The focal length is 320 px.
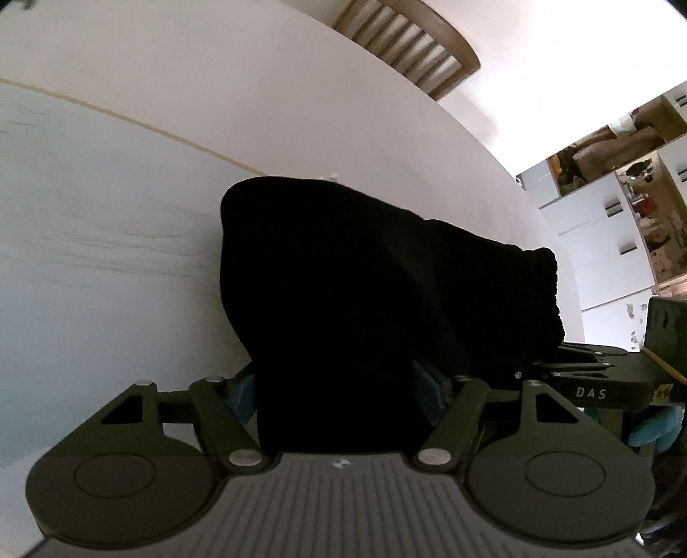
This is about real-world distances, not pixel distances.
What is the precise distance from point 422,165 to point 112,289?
0.853 feet

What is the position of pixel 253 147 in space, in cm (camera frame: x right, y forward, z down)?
(-5.6, 17.5, -8.6)

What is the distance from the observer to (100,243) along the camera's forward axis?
4.48 inches

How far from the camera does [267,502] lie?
1.81 inches

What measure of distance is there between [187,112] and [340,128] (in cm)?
11.5

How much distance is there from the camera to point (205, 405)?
8.0 cm

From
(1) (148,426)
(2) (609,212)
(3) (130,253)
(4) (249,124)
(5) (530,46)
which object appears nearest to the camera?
(1) (148,426)

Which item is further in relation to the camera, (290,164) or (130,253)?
(290,164)

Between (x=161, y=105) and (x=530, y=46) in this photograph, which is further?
(x=530, y=46)

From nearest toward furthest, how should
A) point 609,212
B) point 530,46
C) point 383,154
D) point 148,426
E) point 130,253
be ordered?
1. point 148,426
2. point 130,253
3. point 383,154
4. point 530,46
5. point 609,212

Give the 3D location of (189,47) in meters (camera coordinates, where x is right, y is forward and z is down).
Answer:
(-0.117, 0.167, -0.182)

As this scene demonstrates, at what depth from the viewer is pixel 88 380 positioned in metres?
0.097

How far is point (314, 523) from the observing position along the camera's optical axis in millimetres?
42

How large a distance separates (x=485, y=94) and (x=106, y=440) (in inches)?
48.60

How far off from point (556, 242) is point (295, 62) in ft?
1.647

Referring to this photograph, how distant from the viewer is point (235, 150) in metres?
0.168

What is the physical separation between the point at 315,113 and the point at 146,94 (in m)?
0.125

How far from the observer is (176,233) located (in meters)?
0.137

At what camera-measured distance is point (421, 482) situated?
0.051 meters

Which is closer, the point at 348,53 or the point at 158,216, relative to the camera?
the point at 158,216

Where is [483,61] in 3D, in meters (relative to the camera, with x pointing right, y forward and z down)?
(0.445, 0.771, -0.740)

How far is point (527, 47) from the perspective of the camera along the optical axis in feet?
2.215

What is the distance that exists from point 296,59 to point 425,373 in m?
0.264
